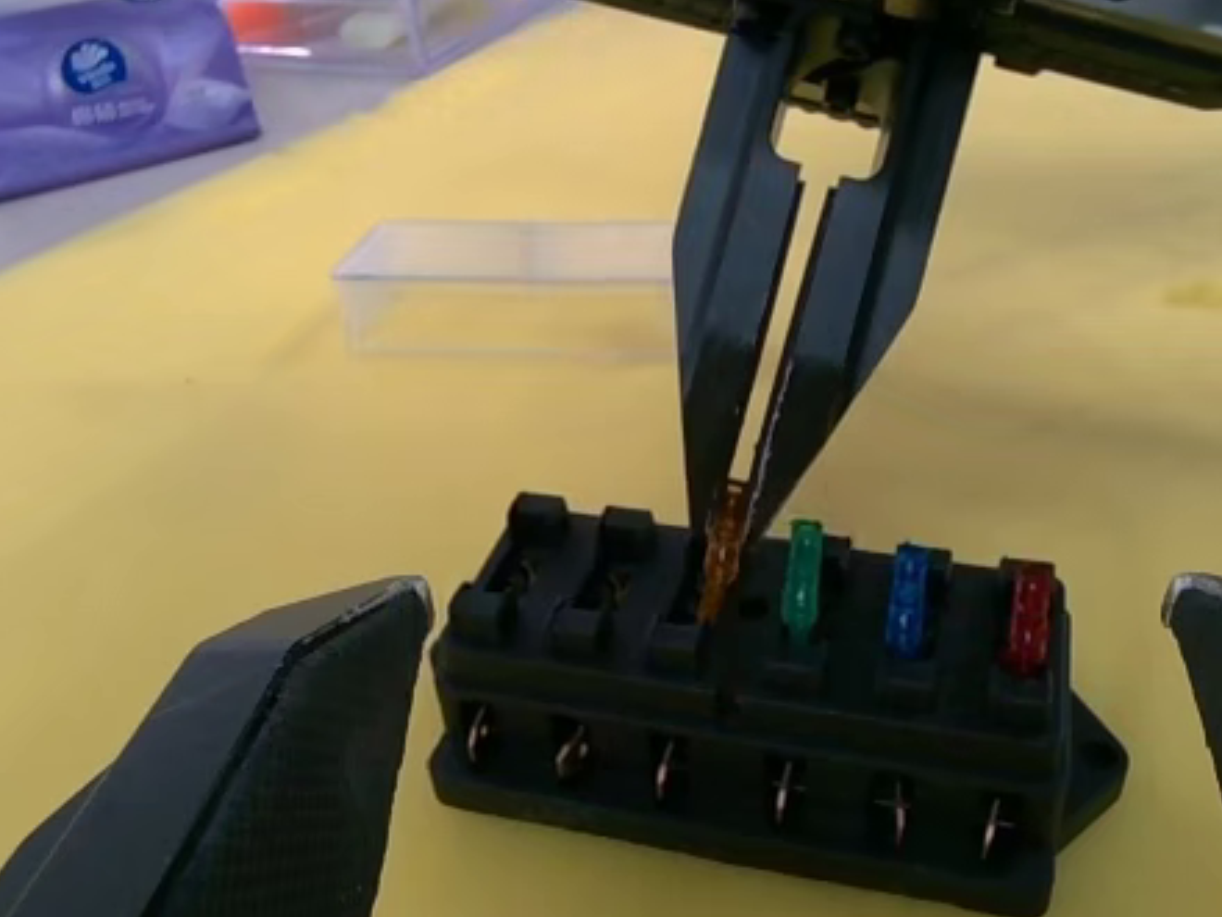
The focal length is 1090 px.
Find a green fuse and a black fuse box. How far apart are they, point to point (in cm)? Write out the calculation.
Green fuse: pixel (809, 537), depth ≈ 16.2 cm
Black fuse box: pixel (937, 773), depth ≈ 14.8 cm
Gap across the image ≈ 3.6 cm
Depth gap = 16.2 - 14.8 = 1.4 cm
Straight-line distance = sqrt(gap across the image^2 + depth gap^2) = sqrt(3.6^2 + 1.4^2) = 3.9 cm
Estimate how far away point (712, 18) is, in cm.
17.3
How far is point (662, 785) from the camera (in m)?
0.16
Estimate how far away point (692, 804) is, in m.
0.16
